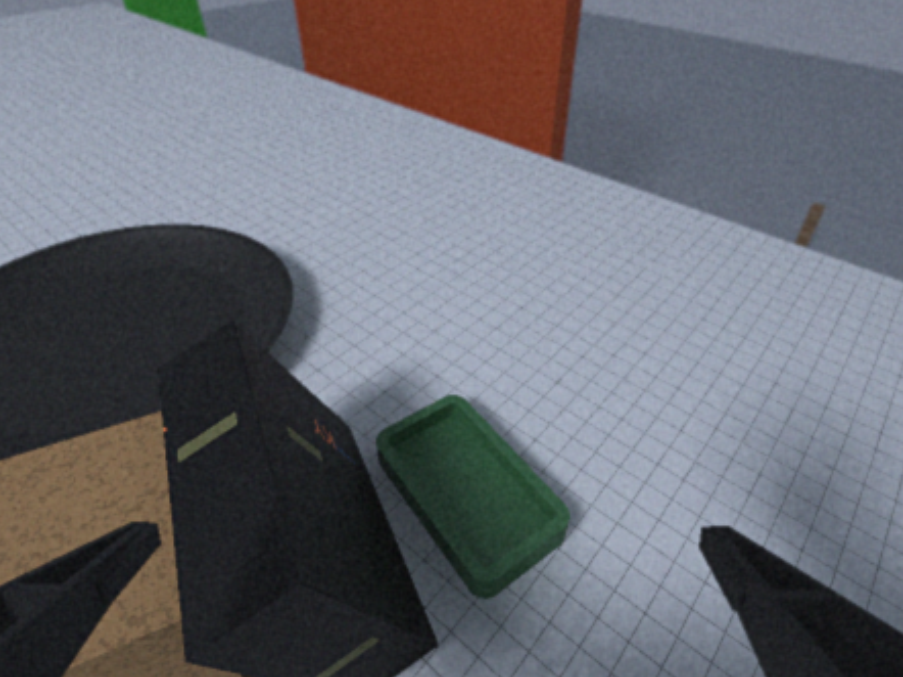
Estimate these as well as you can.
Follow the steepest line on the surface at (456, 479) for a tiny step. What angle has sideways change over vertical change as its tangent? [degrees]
around 90°
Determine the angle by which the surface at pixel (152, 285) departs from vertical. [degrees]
around 90°
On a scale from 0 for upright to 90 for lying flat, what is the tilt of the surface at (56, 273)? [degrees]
around 63°
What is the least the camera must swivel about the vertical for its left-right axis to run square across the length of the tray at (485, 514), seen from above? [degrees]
around 34°
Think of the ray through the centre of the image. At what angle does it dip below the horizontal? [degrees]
around 42°
